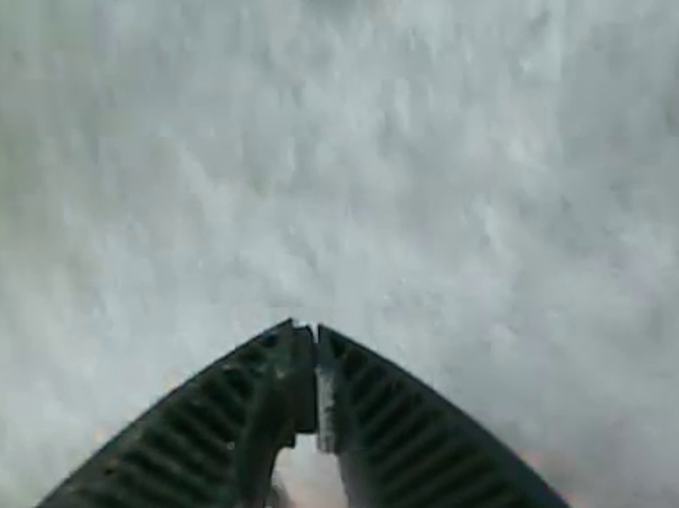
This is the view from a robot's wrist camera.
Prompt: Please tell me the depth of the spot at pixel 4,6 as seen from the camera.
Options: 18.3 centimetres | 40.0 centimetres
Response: 18.3 centimetres

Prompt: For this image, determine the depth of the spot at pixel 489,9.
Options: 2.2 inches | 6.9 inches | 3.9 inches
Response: 6.9 inches

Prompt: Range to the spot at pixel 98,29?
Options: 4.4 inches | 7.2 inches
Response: 7.2 inches

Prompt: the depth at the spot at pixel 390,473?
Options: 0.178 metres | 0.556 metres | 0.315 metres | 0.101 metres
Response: 0.101 metres

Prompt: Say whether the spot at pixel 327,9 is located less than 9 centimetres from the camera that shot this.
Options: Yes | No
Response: No

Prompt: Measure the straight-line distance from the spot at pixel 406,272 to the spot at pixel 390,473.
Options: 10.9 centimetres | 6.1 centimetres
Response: 10.9 centimetres

